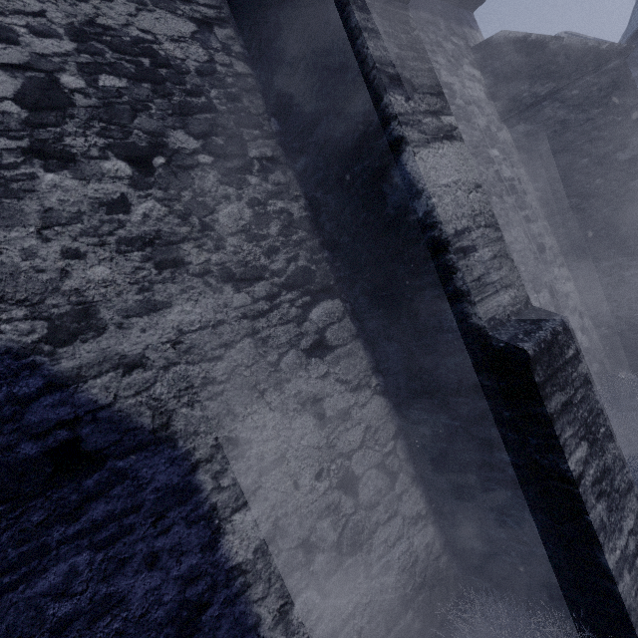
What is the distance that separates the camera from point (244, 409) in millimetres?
2168

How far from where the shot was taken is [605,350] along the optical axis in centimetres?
509

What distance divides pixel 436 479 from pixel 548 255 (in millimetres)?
4115

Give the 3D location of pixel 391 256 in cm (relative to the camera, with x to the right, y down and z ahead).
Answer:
(52, -45, 231)

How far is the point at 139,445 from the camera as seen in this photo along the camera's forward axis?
183 centimetres

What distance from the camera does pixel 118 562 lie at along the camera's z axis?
5.50ft

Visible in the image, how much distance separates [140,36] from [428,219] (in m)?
2.57

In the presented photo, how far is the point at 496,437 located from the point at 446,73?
16.6 ft

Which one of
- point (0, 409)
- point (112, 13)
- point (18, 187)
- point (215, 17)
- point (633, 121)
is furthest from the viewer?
point (633, 121)

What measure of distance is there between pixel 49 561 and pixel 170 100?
9.75ft

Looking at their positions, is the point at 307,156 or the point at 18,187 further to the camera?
the point at 307,156

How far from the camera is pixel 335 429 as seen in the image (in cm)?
247

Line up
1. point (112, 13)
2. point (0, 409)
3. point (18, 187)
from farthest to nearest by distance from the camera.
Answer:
point (112, 13) → point (18, 187) → point (0, 409)

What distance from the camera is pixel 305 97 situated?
8.23 feet

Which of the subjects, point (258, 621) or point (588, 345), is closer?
point (258, 621)

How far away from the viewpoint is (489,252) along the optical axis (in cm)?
210

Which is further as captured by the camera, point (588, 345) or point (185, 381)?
point (588, 345)

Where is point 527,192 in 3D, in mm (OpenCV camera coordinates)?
(3299, -1992, 5039)

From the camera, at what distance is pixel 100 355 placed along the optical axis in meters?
1.84

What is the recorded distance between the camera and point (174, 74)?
8.13ft

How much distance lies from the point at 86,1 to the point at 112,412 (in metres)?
2.86

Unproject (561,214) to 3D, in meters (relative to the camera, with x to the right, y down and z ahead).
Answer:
(3.86, -1.65, 5.07)

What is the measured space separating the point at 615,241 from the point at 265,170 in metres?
5.44
